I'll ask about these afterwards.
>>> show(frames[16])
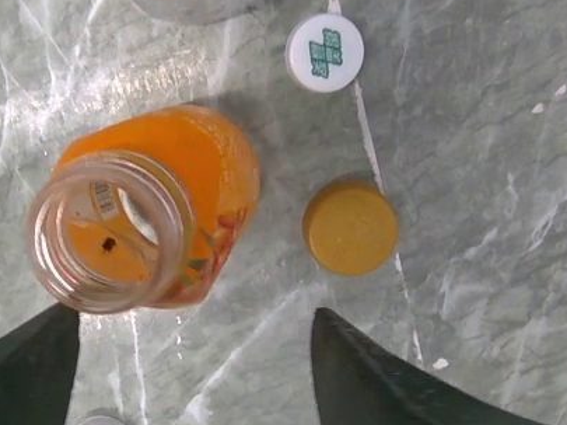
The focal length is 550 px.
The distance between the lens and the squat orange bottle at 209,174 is 15.2 cm.
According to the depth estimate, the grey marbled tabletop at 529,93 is 24.0 cm from the camera.
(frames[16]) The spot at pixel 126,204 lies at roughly 12.5 cm from the camera.
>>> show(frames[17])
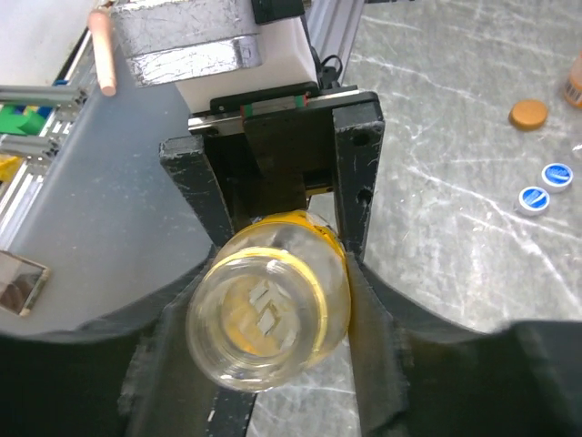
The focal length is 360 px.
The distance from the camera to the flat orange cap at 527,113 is 43.4 cm.
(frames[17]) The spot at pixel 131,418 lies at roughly 6.1 cm from the camera.
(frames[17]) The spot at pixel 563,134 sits 42.4 cm from the camera.
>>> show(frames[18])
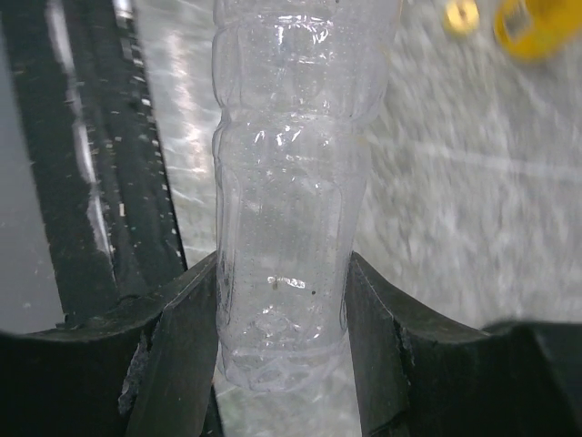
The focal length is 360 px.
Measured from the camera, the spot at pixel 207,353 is 12.0 cm away.
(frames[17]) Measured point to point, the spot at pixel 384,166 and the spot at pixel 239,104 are 34.1 cm apart.
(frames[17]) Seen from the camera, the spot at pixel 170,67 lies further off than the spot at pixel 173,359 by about 3.4 cm.
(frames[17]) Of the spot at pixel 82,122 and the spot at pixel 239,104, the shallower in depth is the spot at pixel 239,104.
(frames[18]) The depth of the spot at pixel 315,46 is 11.9 cm.
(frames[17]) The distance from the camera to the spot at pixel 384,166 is 47.1 cm.
